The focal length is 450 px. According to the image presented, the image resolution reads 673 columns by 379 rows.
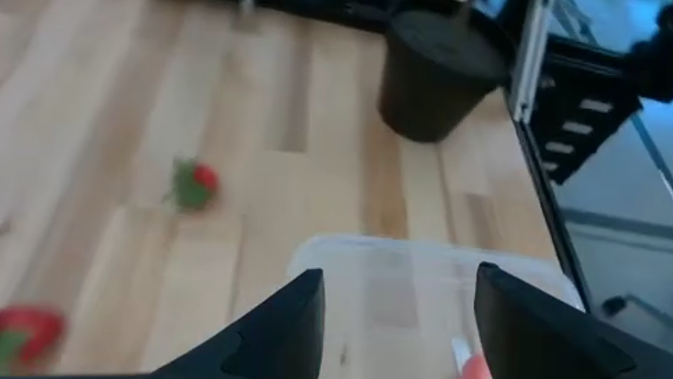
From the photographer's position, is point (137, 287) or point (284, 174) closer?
point (137, 287)

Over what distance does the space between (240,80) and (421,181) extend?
0.197 meters

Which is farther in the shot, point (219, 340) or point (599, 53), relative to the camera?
point (599, 53)

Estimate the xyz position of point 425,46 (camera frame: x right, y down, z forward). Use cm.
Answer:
(7.4, -11.8, 37.4)

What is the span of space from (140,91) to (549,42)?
0.513 m

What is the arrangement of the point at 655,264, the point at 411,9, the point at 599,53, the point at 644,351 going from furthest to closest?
the point at 655,264, the point at 599,53, the point at 411,9, the point at 644,351

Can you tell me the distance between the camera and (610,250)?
160.0 centimetres

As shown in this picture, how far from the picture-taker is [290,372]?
7.3 cm

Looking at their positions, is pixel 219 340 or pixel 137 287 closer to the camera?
pixel 219 340

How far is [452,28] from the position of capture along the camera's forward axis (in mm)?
413

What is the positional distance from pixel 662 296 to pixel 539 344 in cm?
186.3

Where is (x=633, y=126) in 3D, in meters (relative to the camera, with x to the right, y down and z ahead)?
(1.480, -0.317, 2.189)

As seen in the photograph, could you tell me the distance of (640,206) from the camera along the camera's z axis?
1.796 metres

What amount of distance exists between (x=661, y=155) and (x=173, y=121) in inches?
93.73

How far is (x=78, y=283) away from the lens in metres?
0.284

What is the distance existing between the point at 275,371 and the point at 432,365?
26.4 cm

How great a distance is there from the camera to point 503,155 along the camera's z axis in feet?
1.516

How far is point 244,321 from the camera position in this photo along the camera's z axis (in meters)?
0.077

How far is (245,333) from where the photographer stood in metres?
0.071

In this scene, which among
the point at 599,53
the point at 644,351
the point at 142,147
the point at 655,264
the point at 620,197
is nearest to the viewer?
the point at 644,351

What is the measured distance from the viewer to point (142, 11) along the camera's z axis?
0.468 metres

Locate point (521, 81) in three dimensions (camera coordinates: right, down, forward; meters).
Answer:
(0.212, -0.123, 0.511)

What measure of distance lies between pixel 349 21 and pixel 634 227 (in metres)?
1.680
